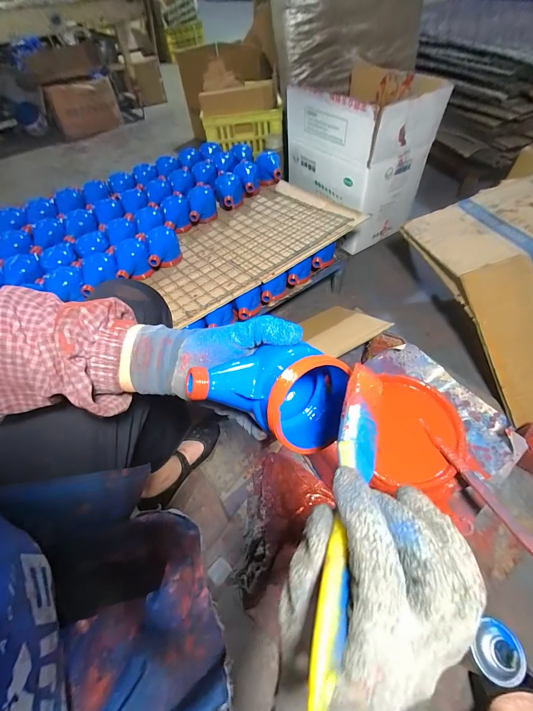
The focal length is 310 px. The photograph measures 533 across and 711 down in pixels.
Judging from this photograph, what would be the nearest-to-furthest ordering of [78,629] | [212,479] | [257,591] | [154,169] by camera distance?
[78,629] < [257,591] < [212,479] < [154,169]

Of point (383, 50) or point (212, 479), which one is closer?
point (212, 479)

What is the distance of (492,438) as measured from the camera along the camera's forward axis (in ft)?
1.55

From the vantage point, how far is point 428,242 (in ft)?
2.70

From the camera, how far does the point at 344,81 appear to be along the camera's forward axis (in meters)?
1.15

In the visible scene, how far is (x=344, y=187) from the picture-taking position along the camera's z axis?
1.02 meters

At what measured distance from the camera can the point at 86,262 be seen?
76.4cm

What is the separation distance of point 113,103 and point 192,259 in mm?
2096

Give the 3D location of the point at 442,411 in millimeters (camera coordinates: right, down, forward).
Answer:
(272, 87, 477)

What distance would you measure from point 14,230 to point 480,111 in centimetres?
153.9

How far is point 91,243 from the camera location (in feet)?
2.65

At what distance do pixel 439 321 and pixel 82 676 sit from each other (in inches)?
41.05

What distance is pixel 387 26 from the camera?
1.09 metres

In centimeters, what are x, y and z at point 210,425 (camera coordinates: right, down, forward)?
(-13.5, 16.9, 74.6)

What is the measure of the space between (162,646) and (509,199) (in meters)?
1.18

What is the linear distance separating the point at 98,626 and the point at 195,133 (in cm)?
227.9

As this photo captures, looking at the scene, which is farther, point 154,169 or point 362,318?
point 154,169

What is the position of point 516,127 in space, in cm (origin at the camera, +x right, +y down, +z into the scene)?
(85.6, -78.0, 105.7)

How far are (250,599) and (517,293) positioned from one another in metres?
0.85

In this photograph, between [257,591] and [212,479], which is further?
[212,479]

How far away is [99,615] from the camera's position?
0.28 metres

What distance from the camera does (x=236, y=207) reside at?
0.98 m

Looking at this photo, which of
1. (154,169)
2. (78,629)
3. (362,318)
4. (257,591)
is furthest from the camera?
(154,169)
